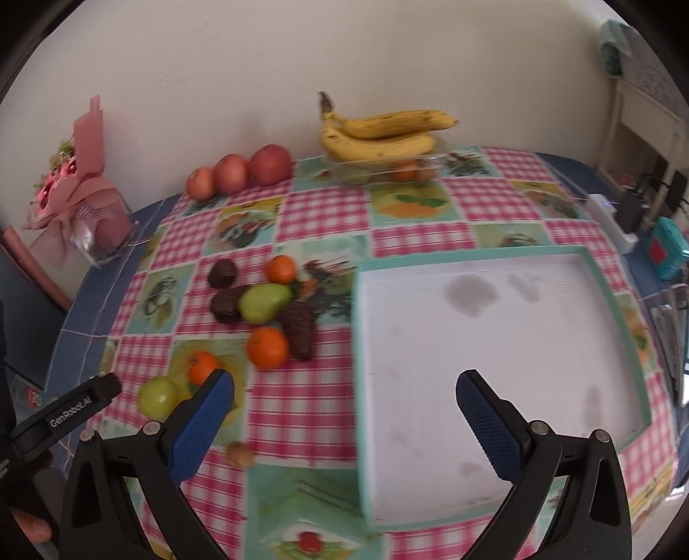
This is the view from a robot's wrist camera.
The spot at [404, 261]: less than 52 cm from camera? Yes
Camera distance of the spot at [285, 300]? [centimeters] Looks like 24.6 cm.
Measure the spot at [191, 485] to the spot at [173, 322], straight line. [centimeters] Just about 19.3 cm.
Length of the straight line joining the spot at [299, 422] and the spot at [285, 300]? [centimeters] That's roughly 11.2 cm.
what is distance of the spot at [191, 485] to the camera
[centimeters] Roughly 16.3 cm.
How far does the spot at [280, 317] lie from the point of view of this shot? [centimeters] Roughly 22.9 cm.
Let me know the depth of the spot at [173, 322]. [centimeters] Estimated at 27.6 cm.
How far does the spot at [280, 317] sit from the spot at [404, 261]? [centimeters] I'd say 12.4 cm.
